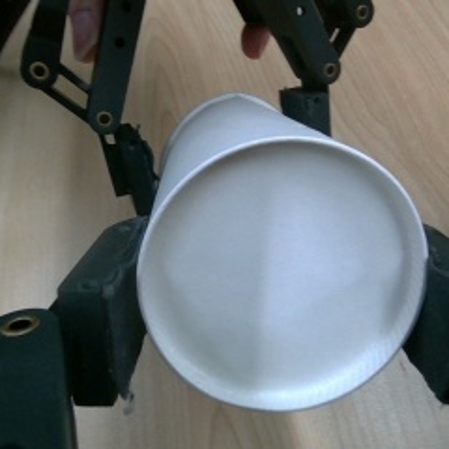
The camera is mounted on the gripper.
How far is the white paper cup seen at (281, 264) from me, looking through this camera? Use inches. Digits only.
3.1
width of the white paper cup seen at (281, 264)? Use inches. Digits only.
2.2
